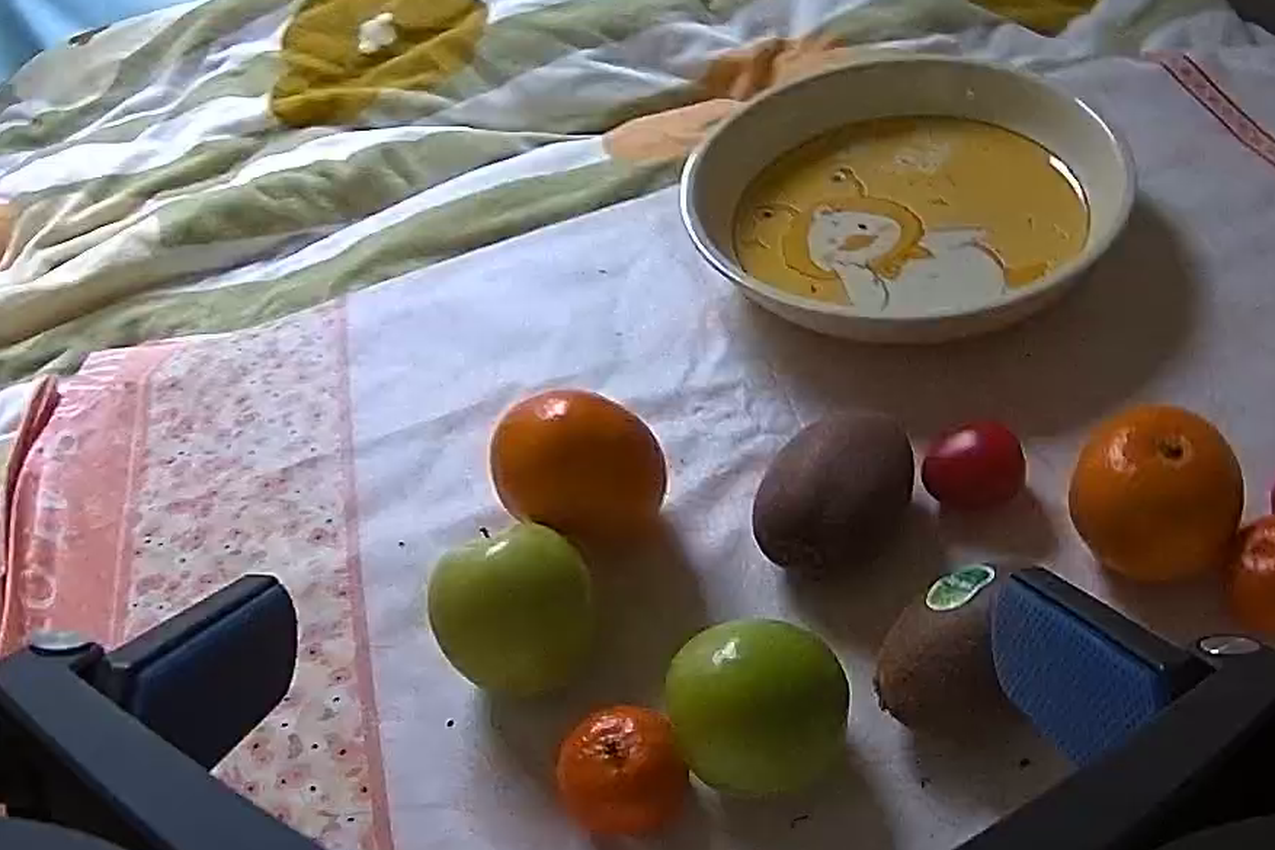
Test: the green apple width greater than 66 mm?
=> no
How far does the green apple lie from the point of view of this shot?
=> 279 mm
